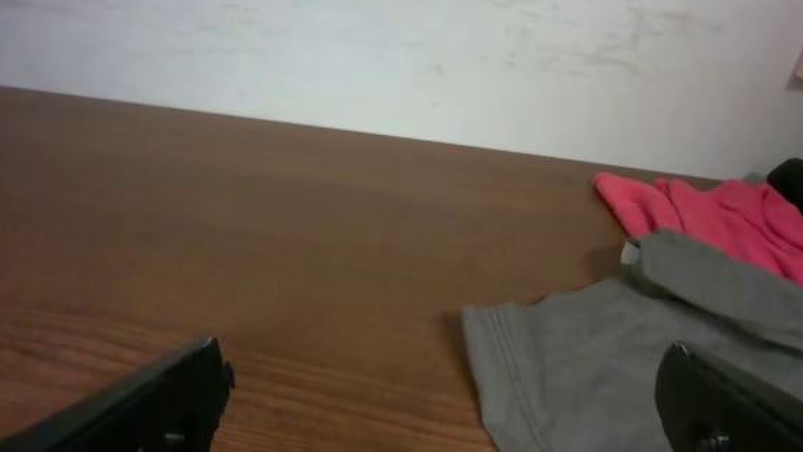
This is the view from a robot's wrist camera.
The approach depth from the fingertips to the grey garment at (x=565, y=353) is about 0.17 m.
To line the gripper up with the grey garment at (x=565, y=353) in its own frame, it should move 0.08 m right and 0.16 m down.
